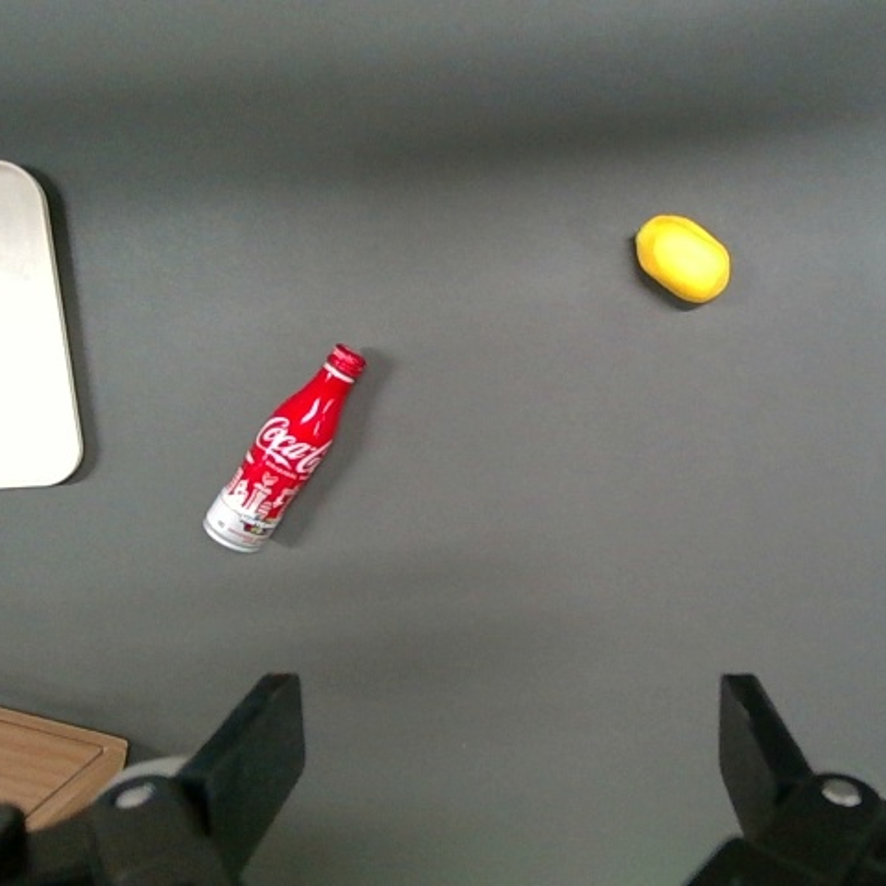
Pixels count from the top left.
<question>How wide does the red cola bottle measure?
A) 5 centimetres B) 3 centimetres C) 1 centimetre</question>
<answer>A) 5 centimetres</answer>
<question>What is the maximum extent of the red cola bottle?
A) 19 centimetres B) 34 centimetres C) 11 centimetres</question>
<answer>A) 19 centimetres</answer>
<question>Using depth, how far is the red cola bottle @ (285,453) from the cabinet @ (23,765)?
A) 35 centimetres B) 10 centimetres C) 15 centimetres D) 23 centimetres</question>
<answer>A) 35 centimetres</answer>
